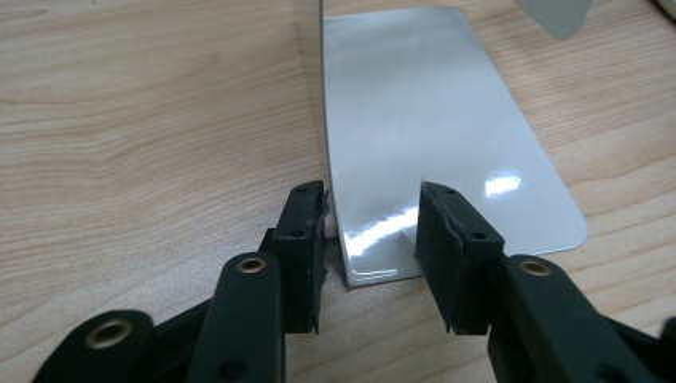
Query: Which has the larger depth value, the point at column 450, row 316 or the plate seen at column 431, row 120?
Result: The more distant is the plate seen at column 431, row 120.
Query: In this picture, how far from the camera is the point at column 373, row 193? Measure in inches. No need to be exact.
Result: Close to 5 in.
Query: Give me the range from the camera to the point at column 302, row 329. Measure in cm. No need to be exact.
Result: Its depth is about 7 cm.
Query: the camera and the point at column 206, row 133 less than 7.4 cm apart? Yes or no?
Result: No
